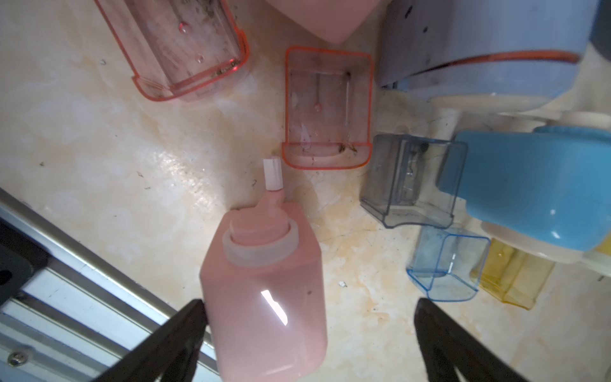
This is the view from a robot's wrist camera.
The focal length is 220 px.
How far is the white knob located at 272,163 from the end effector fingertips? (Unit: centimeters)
8.3 cm
